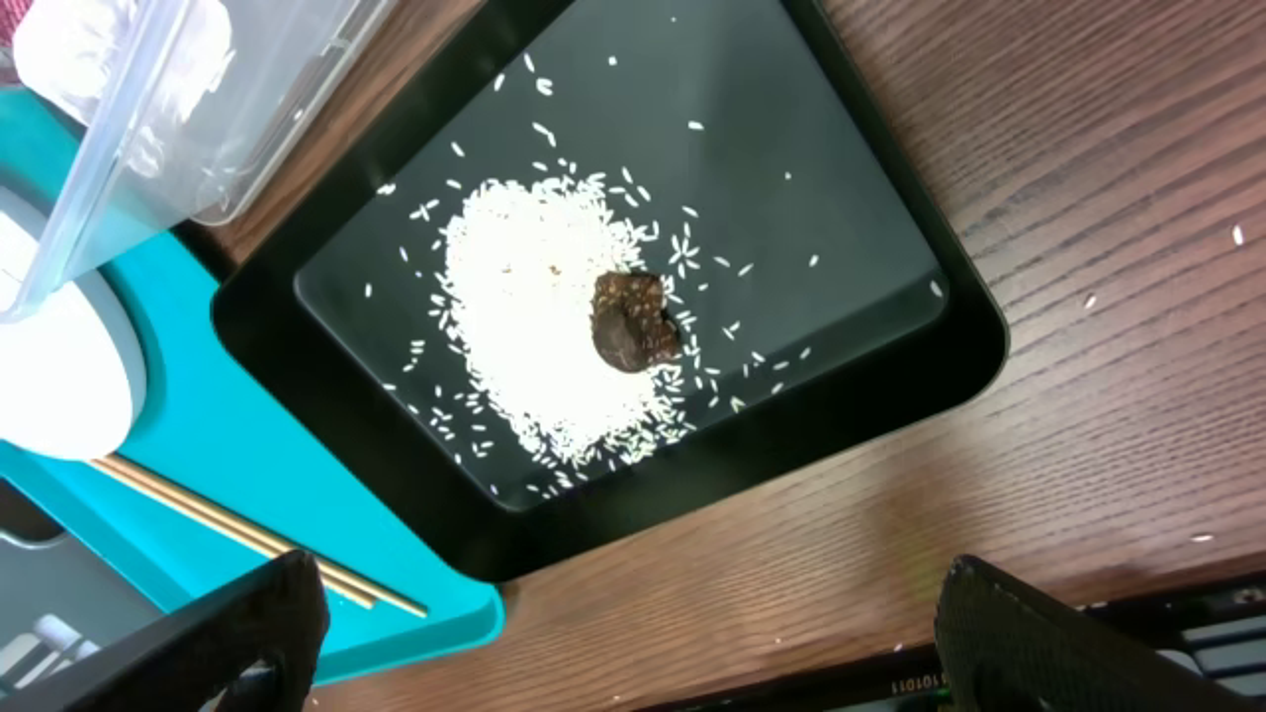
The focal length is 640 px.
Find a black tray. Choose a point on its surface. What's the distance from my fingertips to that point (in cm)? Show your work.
Where the fingertips would meet: at (626, 589), depth ≈ 9.5 cm
Black tray: at (903, 329), depth ≈ 24.4 cm
Forward = object depth - fingertip depth = 24.4 - 9.5 = 14.9 cm
Right of the fingertips ≈ 10.5 cm
Down from the fingertips ≈ -4.4 cm
Distance = sqrt(forward^2 + right^2 + down^2) = sqrt(14.9^2 + 10.5^2 + (-4.4)^2) = 18.8 cm
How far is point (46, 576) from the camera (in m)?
0.46
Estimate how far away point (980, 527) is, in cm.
28.4
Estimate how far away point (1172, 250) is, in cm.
20.9
